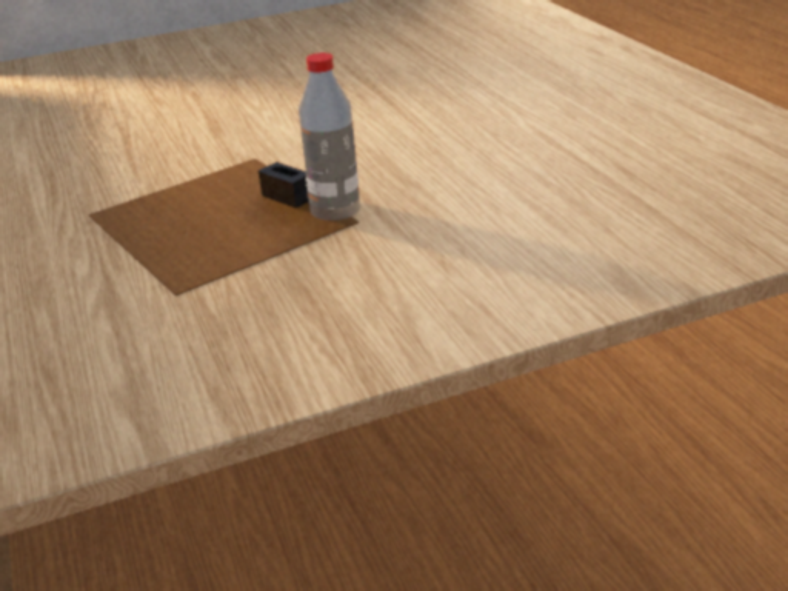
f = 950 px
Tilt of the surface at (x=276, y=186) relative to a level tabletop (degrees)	89
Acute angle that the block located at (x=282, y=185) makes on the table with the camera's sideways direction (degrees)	41
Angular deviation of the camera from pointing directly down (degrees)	58
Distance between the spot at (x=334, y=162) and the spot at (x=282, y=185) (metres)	0.098
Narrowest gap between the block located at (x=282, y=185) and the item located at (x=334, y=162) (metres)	0.009
